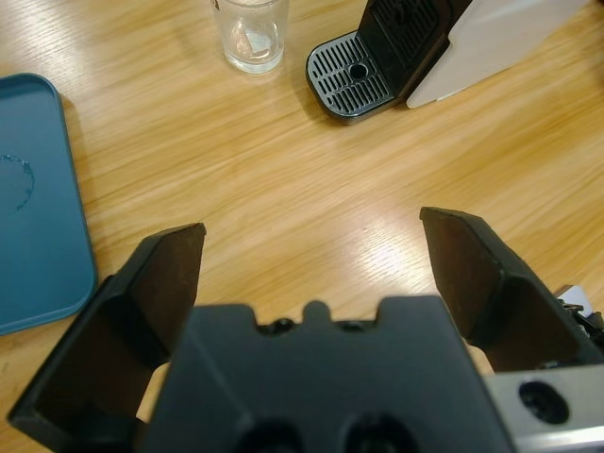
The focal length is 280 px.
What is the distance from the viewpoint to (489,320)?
0.264 ft

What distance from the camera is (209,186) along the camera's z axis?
0.933ft

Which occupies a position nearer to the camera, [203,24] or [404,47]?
[404,47]

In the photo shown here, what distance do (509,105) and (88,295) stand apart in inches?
20.00

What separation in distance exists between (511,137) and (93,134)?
1.528 feet

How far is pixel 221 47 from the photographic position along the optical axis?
0.300 meters

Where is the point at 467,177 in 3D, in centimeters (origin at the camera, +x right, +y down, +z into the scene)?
(18.6, -7.8, 32.7)

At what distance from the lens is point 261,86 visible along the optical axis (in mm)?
302

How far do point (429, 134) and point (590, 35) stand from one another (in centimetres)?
32.5

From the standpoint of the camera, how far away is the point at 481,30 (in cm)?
21.2

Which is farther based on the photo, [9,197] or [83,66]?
[83,66]

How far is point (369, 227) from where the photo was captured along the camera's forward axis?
0.999 ft

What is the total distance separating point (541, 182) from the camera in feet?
1.118

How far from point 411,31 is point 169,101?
238 mm

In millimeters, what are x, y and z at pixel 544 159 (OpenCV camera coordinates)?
(293, -106, 345)

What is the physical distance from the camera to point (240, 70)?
30.1 centimetres

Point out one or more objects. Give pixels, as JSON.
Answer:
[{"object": "glass", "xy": [250, 33]}]
